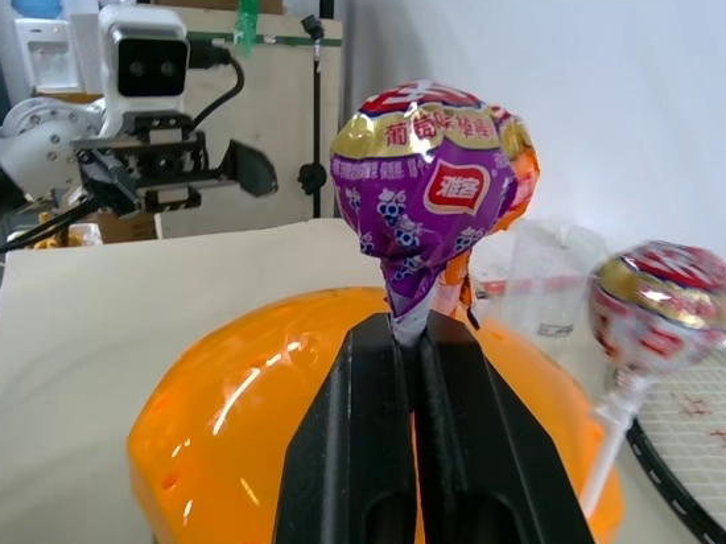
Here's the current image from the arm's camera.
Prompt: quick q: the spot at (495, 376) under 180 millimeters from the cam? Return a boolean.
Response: True

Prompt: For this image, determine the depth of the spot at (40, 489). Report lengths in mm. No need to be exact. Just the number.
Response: 403

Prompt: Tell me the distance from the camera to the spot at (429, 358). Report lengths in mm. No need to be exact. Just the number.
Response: 80

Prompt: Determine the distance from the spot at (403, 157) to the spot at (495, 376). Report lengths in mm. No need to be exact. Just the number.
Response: 36

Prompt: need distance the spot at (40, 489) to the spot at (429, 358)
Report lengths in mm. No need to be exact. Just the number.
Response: 445

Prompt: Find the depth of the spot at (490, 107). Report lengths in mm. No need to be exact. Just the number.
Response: 90

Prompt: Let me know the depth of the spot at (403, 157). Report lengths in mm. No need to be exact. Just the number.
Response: 82

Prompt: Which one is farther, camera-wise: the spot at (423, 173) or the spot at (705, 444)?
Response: spot at (705, 444)

